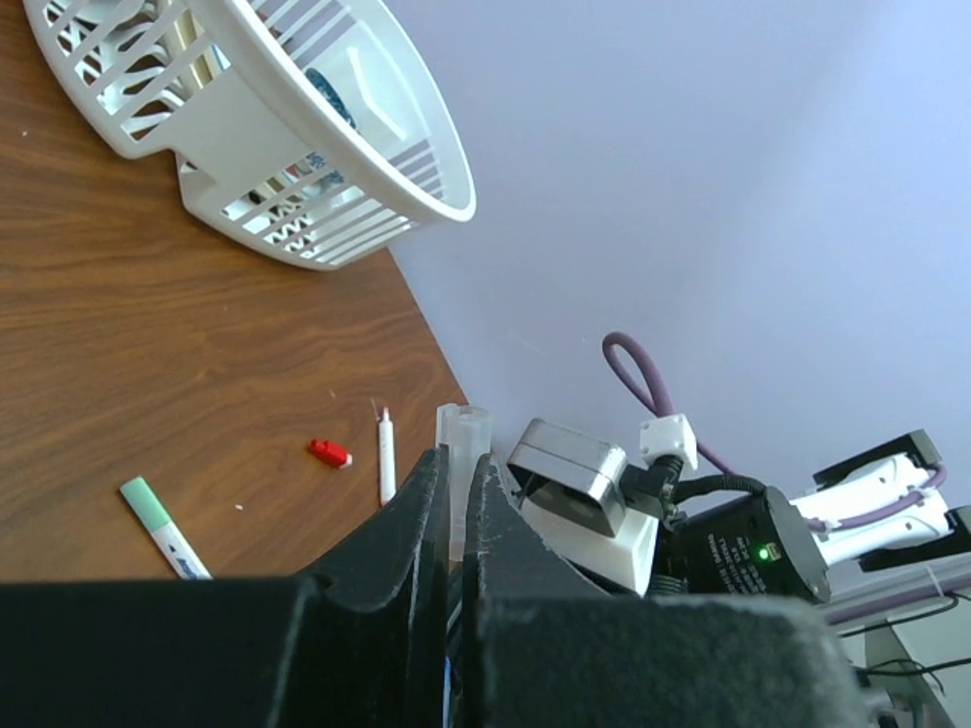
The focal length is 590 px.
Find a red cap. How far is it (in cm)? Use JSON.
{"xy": [325, 451], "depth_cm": 47.4}
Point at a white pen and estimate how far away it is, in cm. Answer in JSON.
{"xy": [386, 428], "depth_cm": 57.9}
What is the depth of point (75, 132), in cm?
40.1
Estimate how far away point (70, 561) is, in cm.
28.3
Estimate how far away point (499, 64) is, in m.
0.77
